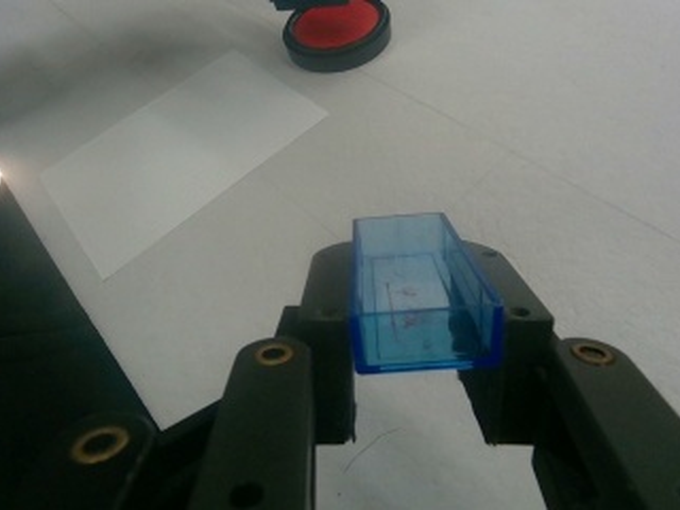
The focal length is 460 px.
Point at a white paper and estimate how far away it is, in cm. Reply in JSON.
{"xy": [137, 181], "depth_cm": 25.9}
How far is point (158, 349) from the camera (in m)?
0.200
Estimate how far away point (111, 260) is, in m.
0.231
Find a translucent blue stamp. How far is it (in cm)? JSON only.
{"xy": [428, 309], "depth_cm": 7.5}
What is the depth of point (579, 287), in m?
0.183
